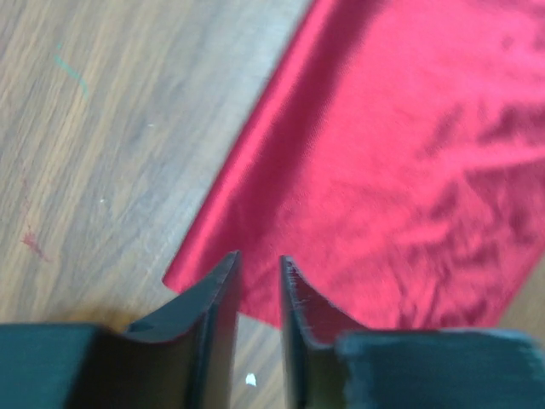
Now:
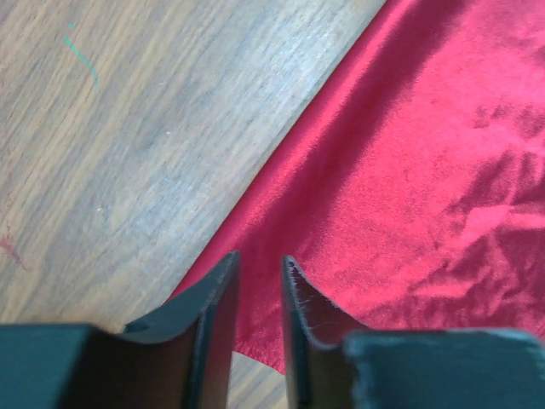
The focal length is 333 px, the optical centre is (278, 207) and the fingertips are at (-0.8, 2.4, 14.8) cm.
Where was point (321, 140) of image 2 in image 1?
[284, 111]
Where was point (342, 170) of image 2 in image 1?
[307, 135]
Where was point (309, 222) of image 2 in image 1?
[283, 186]
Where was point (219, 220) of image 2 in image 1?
[204, 195]
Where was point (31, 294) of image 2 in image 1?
[55, 282]
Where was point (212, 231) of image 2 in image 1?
[200, 206]
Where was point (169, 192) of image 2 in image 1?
[159, 177]
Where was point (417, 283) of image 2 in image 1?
[395, 231]
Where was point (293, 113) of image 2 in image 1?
[256, 91]
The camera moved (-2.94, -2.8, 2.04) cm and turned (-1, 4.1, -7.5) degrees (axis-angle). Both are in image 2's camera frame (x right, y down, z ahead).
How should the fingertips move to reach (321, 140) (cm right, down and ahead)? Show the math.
In image 1: (284, 111)
Lens distortion: small
Corrected for the turn = (284, 111) rotated by (1, -4.1, 7.5) degrees = (273, 105)
Parallax in x = 273 - 321 = -48 px
Pixels from centre = 273 - 278 = -5 px
Depth = (focal length · move right - pixels from centre · move ahead) / parallax = (333 · (-2.94) - (-5) · 2.04) / (-48) = (-979.02 - (-10.2)) / (-48) = -968.82 / (-48) = 20.2 cm
Right of the camera = (x - centre x) · depth / focal length = (321 - 278) · 20.2 / 333 = 2.6 cm
Down from the camera = (y - centre y) · depth / focal length = (140 - 207) · 20.2 / 333 = -4.1 cm
Offset = (right, down, depth) - fingertips = (2.6, -4.1, 20.2) - (-0.8, 2.4, 14.8) = (3.4, -6.5, 5.4) cm
Would closing now pinch that exact spot? no
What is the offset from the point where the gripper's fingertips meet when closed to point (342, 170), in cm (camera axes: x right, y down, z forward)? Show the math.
In image 1: (307, 135)
Lens distortion: small
Corrected for the turn = (307, 135) rotated by (1, -4.1, 7.5) degrees = (293, 132)
Parallax in x = 293 - 342 = -49 px
Pixels from centre = 293 - 278 = 15 px
Depth = (focal length · move right - pixels from centre · move ahead) / parallax = (333 · (-2.94) - 15 · 2.04) / (-49) = (-979.02 - 30.6) / (-49) = -1009.62 / (-49) = 20.6 cm
Right of the camera = (x - centre x) · depth / focal length = (342 - 278) · 20.6 / 333 = 4.0 cm
Down from the camera = (y - centre y) · depth / focal length = (170 - 207) · 20.6 / 333 = -2.3 cm
Offset = (right, down, depth) - fingertips = (4.0, -2.3, 20.6) - (-0.8, 2.4, 14.8) = (4.8, -4.7, 5.8) cm
Would closing now pinch that exact spot? no
